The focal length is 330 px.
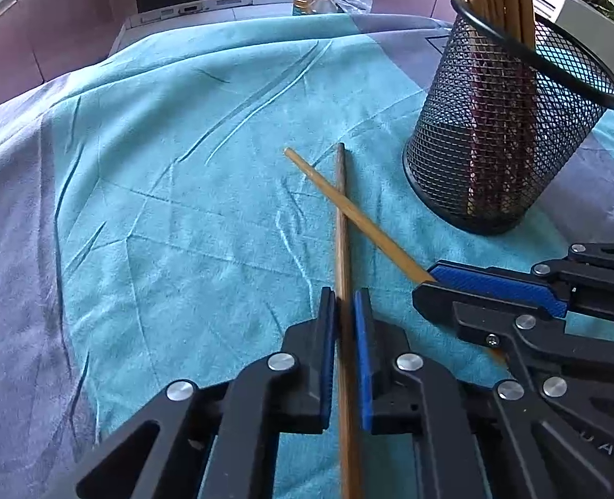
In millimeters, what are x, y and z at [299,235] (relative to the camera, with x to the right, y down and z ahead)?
(-3, -6, 143)

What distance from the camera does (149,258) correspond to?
0.432 feet

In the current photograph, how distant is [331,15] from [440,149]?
0.190m

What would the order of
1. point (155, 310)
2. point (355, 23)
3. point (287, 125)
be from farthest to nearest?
1. point (355, 23)
2. point (287, 125)
3. point (155, 310)

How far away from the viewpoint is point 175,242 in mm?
136

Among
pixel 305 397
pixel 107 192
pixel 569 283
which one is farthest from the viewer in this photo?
pixel 107 192

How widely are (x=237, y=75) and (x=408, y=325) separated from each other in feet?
0.584

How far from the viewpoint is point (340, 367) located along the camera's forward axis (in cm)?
11.5

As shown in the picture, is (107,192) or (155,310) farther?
(107,192)

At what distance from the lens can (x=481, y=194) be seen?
132 mm

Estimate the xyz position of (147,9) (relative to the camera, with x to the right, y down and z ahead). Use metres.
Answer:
(-1.090, -1.480, 1.500)

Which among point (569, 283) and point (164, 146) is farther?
point (164, 146)

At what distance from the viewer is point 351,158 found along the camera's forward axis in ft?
0.541

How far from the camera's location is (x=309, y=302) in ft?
0.423

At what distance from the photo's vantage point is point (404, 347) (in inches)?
3.59

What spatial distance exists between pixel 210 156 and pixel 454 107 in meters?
0.120

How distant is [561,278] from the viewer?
3.87 inches

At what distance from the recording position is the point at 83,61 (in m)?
0.950

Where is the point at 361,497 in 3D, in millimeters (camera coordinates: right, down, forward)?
(16, 87, 89)

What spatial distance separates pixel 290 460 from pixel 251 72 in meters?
0.212

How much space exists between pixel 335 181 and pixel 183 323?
95mm

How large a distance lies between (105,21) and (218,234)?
188.8 centimetres

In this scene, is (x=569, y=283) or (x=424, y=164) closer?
(x=569, y=283)
